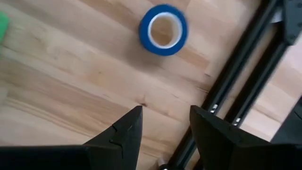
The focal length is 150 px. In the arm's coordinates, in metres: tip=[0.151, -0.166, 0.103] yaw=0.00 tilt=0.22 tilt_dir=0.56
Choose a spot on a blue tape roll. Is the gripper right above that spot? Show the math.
Blue tape roll: pixel (163, 30)
Going straight down, the gripper lands at: (145, 78)
Offset right in the picture ~ 0.025 m
Offset up in the picture ~ 0.067 m
Picture right, in the arm's axes = (cos(yaw), sin(yaw)) = (cos(0.00), sin(0.00)) = (1.000, 0.000)
Picture up, in the arm's axes = (-sin(yaw), cos(yaw)) = (0.000, 1.000)
Move = offset right * picture right + offset up * picture up = 0.025 * (1.000, 0.000) + 0.067 * (0.000, 1.000) = (0.025, 0.067) m
Goal = tip + move = (0.151, -0.166) + (0.025, 0.067) = (0.176, -0.099) m
Distance to move = sqrt(0.025**2 + 0.067**2) = 0.072 m
Lined up (within 0.02 m)? 0.072 >= 0.02, so no
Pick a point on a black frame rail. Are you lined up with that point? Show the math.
Black frame rail: pixel (253, 84)
Going straight down, the gripper lands at: (145, 78)
Offset right in the picture ~ 0.174 m
Offset up in the picture ~ -0.012 m
Picture right, in the arm's axes = (cos(yaw), sin(yaw)) = (cos(0.00), sin(0.00)) = (1.000, 0.000)
Picture up, in the arm's axes = (-sin(yaw), cos(yaw)) = (0.000, 1.000)
Move = offset right * picture right + offset up * picture up = 0.174 * (1.000, 0.000) + (-0.012) * (0.000, 1.000) = (0.174, -0.012) m
Goal = tip + move = (0.151, -0.166) + (0.174, -0.012) = (0.325, -0.178) m
Distance to move = sqrt(0.174**2 + (-0.012)**2) = 0.174 m
Lined up (within 0.02 m)? 0.174 >= 0.02, so no
